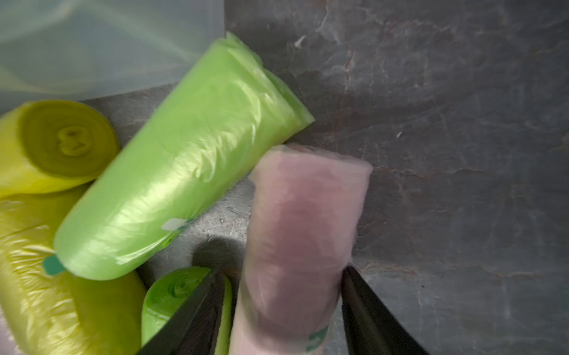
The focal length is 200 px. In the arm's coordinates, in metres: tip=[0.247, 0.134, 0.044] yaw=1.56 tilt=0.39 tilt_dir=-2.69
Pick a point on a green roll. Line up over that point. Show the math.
Green roll: at (185, 160)
Spot straight below the gripper: (291, 247)
Gap right in the picture: about -0.044 m
Gap up in the picture: about 0.056 m
Picture right, in the arm's axes = (cos(yaw), sin(yaw)) = (cos(1.56), sin(1.56)) = (0.011, 1.000)
Picture up, in the arm's axes = (-sin(yaw), cos(yaw)) = (-1.000, 0.011)
Move = gap right * picture right + gap up * picture up = -0.044 * (0.011, 1.000) + 0.056 * (-1.000, 0.011) = (-0.056, -0.043) m
New position = tip + move = (0.247, 0.134) + (-0.056, -0.043) = (0.191, 0.091) m
Length of the move = sqrt((-0.056)^2 + (-0.043)^2) = 0.071 m
Already lined up (within 0.02 m)? 0.071 >= 0.02, so no
